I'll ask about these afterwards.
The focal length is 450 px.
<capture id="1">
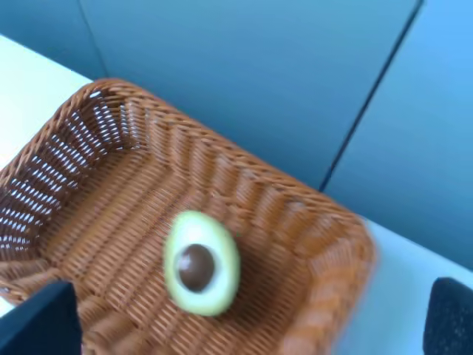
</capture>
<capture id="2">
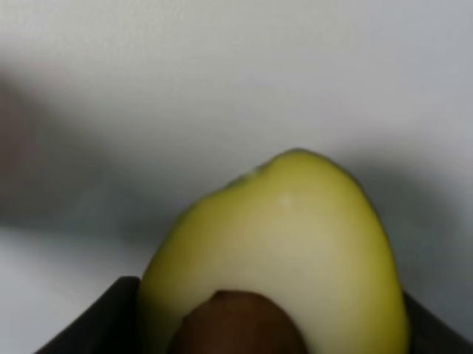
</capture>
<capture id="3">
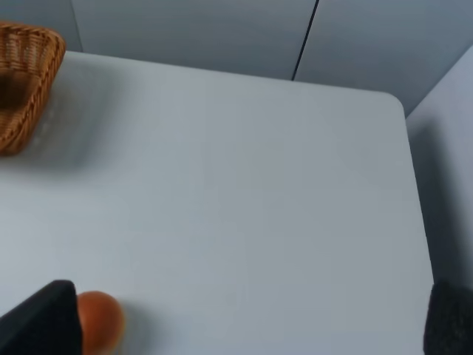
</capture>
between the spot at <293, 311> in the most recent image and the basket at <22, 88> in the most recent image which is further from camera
The basket at <22, 88> in the most recent image.
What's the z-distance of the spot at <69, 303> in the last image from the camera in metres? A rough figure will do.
0.12 m.
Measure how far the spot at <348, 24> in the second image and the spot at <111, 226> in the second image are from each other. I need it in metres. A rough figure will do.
0.09 m.
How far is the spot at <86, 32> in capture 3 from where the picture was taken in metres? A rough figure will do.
0.78 m.
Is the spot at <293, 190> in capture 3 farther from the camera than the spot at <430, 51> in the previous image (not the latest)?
Yes.
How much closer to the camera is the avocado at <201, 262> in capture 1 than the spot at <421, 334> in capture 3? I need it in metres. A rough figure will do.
0.16 m.
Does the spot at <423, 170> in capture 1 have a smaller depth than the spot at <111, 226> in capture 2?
No.
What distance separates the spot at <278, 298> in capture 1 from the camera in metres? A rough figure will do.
0.41 m.
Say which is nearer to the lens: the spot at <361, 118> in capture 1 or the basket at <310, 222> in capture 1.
The basket at <310, 222> in capture 1.
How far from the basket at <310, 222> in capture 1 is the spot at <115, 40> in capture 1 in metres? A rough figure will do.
0.40 m.
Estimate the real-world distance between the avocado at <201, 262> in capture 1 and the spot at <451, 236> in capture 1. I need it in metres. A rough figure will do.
0.42 m.
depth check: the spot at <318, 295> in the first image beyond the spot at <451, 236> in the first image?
No.
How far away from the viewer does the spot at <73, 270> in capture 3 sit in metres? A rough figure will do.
0.50 m.
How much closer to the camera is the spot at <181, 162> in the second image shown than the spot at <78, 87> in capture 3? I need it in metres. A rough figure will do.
0.50 m.
